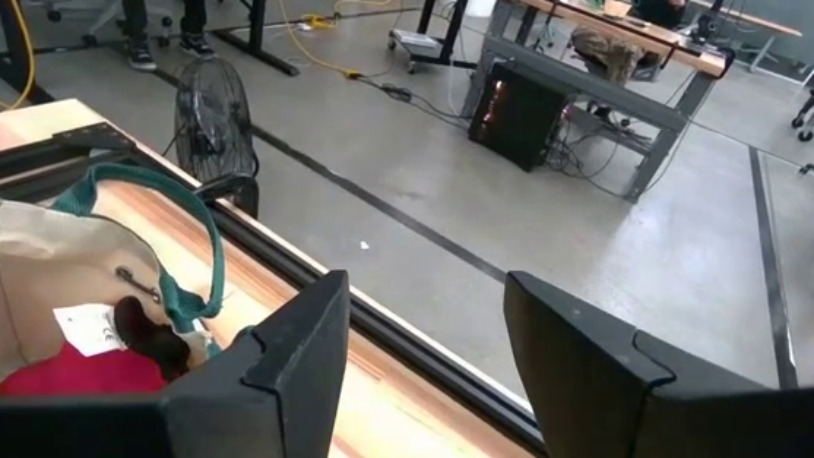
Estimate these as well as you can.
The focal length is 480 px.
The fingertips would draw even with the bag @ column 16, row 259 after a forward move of 150 mm.
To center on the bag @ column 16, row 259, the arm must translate left.
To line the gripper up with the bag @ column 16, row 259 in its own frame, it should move 229 mm to the left and 70 mm down.
